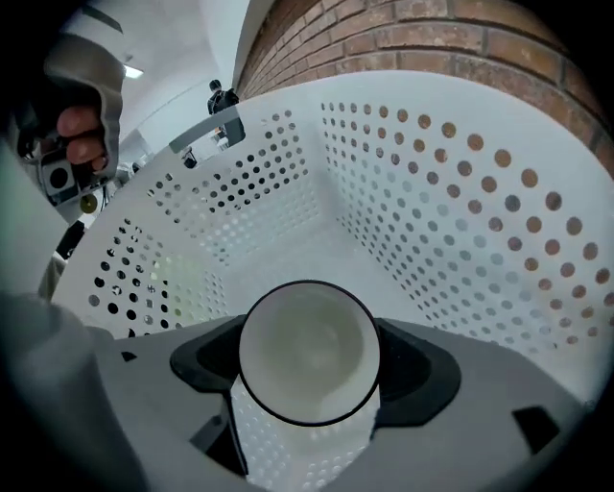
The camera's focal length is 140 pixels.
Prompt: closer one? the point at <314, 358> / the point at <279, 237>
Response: The point at <314, 358>

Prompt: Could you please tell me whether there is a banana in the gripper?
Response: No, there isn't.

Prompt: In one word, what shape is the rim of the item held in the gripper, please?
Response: Round

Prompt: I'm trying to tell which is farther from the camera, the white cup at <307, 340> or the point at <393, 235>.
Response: The point at <393, 235>

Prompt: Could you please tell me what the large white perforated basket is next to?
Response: The basket is next to a brick wall.

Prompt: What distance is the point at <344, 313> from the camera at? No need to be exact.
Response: About 4 in

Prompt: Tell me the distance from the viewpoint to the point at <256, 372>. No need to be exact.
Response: About 3 in

